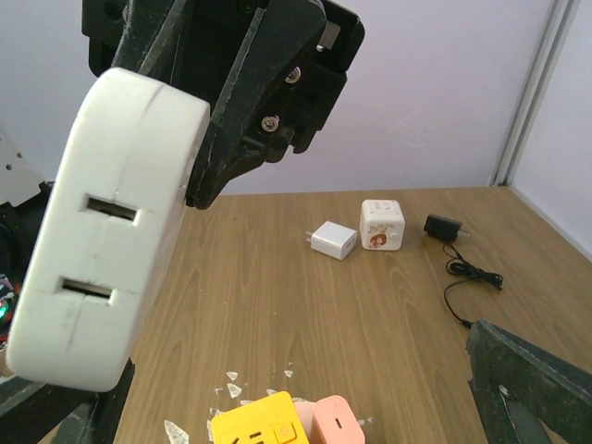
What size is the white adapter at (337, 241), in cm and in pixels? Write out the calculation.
True span ≈ 6.3 cm
Edges: (313, 232), (353, 247)
Apparent span = √((353 − 313)² + (247 − 232)²) = 43 px
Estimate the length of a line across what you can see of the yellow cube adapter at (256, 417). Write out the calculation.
True span ≈ 5.8 cm
Edges: (215, 417), (298, 417)
Apparent span = 298 − 215 = 83 px
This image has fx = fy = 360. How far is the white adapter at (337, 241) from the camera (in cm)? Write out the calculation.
Depth = focal length × true span / apparent span = 360 × 6.3 / 43 = 52.7 cm
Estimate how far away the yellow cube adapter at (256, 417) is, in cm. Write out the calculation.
Depth = focal length × true span / apparent span = 360 × 5.8 / 83 = 25.2 cm
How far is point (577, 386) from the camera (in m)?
0.06
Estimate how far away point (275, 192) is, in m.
0.75
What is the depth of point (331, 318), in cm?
43.6
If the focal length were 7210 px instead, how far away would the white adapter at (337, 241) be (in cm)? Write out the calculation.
Depth = focal length × true span / apparent span = 7210 × 6.3 / 43 = 1056.3 cm
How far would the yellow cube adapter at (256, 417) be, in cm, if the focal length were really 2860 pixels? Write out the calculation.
Depth = focal length × true span / apparent span = 2860 × 5.8 / 83 = 199.9 cm
